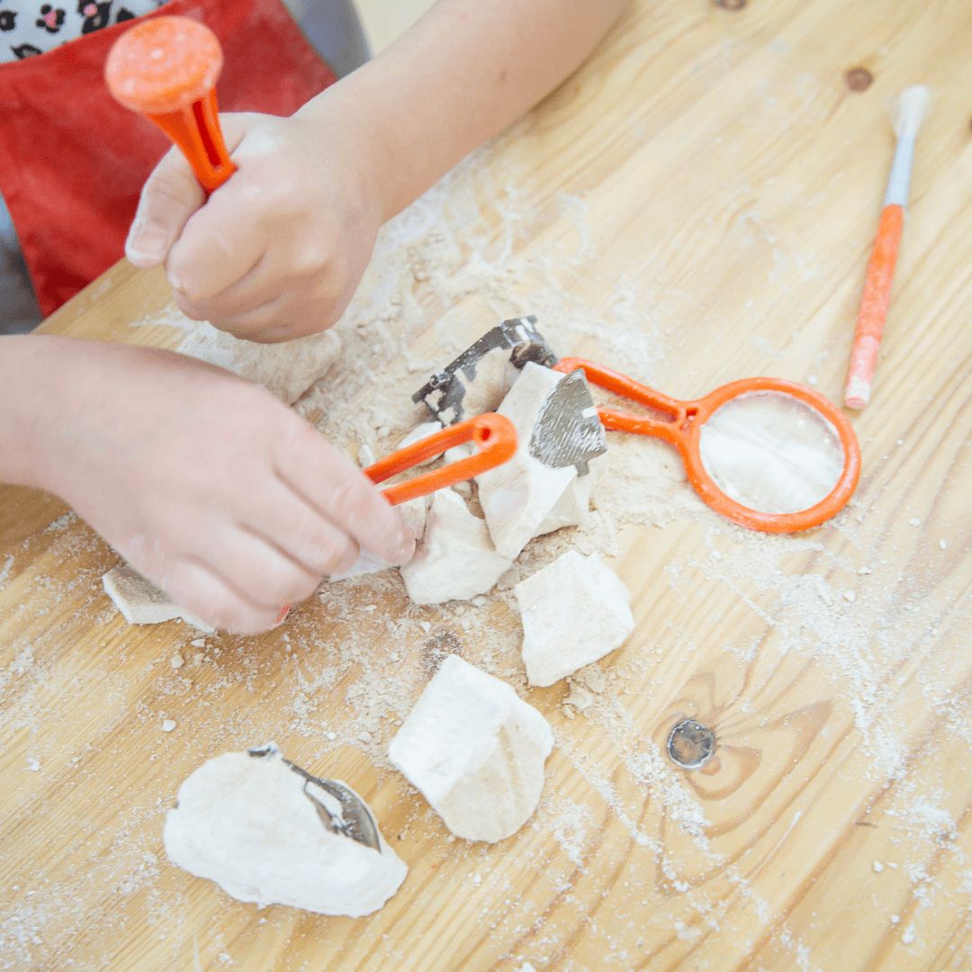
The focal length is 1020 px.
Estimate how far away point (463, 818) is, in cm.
33.8
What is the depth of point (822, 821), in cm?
34.2
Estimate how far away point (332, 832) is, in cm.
33.0
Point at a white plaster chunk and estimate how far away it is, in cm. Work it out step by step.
Position in the image: (276, 839)
Edges: (179, 794), (397, 889)
Apparent span = sqrt((397 - 179)^2 + (889 - 794)^2) = 238 px
Real span: about 7.7 cm
Depth = focal length * real span / apparent span = 1020 * 7.7 / 238 = 33.0 cm
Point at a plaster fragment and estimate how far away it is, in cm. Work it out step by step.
Position in the image: (473, 752)
Edges: (442, 663), (507, 836)
Apparent span = sqrt((507 - 442)^2 + (836 - 663)^2) = 185 px
Real span: about 6.2 cm
Depth = focal length * real span / apparent span = 1020 * 6.2 / 185 = 34.2 cm
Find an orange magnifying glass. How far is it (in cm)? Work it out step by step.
Position in the image: (746, 445)
Edges: (554, 369), (854, 486)
Apparent span = sqrt((854 - 554)^2 + (486 - 369)^2) = 322 px
Real span: about 12.3 cm
Depth = focal length * real span / apparent span = 1020 * 12.3 / 322 = 39.0 cm
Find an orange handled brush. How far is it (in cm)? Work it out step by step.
Position in the image: (885, 251)
Edges: (855, 405), (916, 85)
Apparent span = sqrt((916 - 855)^2 + (405 - 85)^2) = 326 px
Real span: about 13.1 cm
Depth = focal length * real span / apparent span = 1020 * 13.1 / 326 = 41.0 cm
